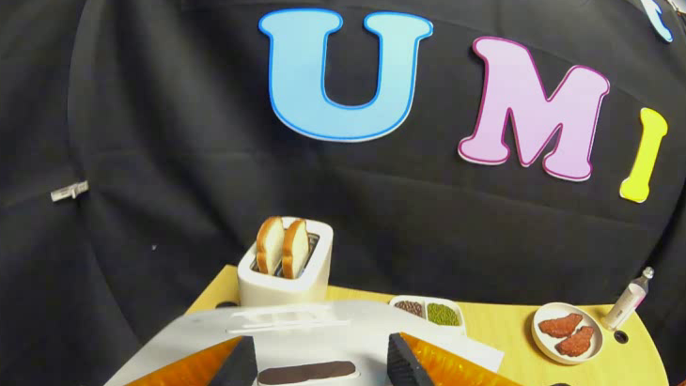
Find out if the spot at pixel (221,350) is farther than 300 millimeters from the camera
Yes or no?
Answer: No
what is distance of the spot at pixel (428,165) to the camera
Measure in millimetres. Just the number.
Answer: 579
which one closer to camera, the spot at pixel (570,285) or the spot at pixel (73,222)?
Answer: spot at pixel (73,222)
Checking: how far is the spot at pixel (401,304) from my camera right now in millimetres? Just the number.
Answer: 560
Estimate the camera's range to the spot at pixel (342,60). Measure in millimetres. Just the number.
Answer: 526
What distance separates the spot at pixel (409,308) from the camera in millimetres? Just the number.
Answer: 551
Estimate how far the spot at pixel (342,60) lies from the spot at pixel (570,285) in the physical scene. Measure in millimetres. Just the number.
Answer: 863
